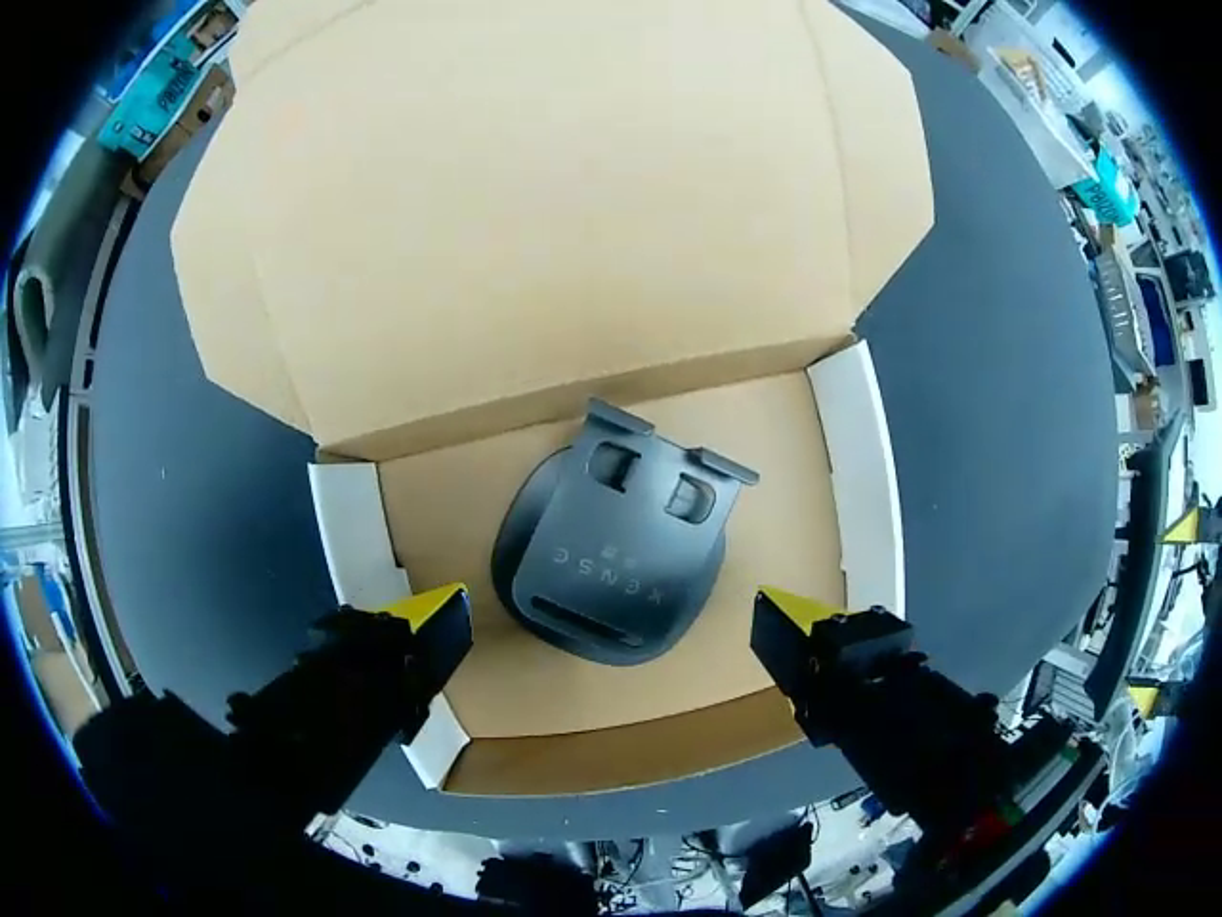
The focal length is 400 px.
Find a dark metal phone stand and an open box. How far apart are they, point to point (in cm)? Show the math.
Dark metal phone stand: pixel (615, 551), depth: about 12.6 cm
Open box: pixel (854, 469), depth: about 12.8 cm
Gap in the image plane: about 9.0 cm
Depth gap = 12.8 - 12.6 = 0.2 cm
Total distance = sqrt(gap in the image plane^2 + depth gap^2) = sqrt(9.0^2 + 0.2^2) = 9.0 cm
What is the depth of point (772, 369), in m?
0.138
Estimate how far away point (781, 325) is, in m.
0.109
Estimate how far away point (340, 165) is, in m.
0.069
